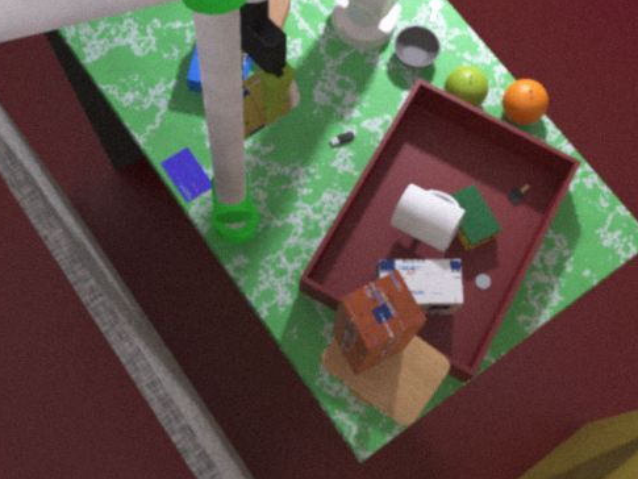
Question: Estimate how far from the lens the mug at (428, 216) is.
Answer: 4.2 feet

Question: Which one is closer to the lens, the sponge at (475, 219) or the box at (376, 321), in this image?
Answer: The box

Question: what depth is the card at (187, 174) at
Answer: 4.6 feet

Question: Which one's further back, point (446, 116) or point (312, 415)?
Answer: Point (312, 415)

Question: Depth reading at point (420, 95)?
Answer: 4.7 feet

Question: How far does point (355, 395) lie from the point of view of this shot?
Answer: 4.3 feet

